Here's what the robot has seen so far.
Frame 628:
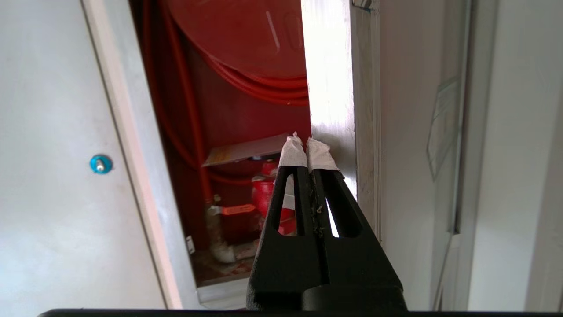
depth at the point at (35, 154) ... 63.9 centimetres
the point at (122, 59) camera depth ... 48.3 centimetres
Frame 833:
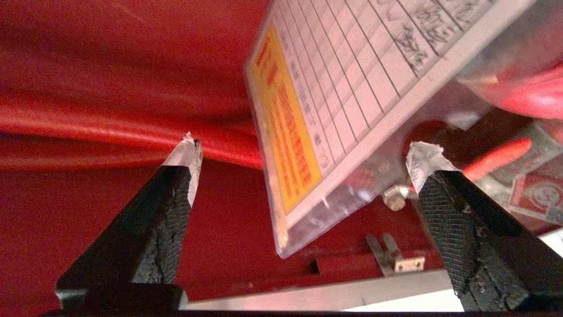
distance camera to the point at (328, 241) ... 29.4 centimetres
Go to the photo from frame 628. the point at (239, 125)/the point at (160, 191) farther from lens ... the point at (239, 125)
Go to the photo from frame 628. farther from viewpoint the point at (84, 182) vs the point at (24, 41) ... the point at (84, 182)
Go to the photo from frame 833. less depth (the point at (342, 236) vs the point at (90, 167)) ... the point at (90, 167)
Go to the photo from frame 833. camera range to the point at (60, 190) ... 20.4 centimetres
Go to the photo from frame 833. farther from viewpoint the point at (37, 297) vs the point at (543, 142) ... the point at (543, 142)
